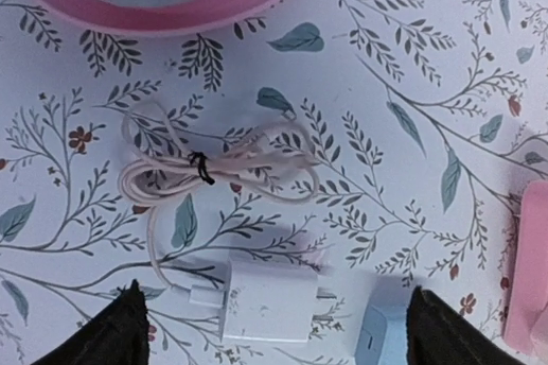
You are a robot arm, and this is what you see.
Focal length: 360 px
Prompt: Cutting a strip off one side of this photo to lose the white plug but keep the small light-blue block at column 384, row 337, which side should I cut, left or right?
Response: left

Prompt: From the camera's angle, does the small light-blue block at column 384, row 337 head right if it's pushed at the white plug?
Response: no

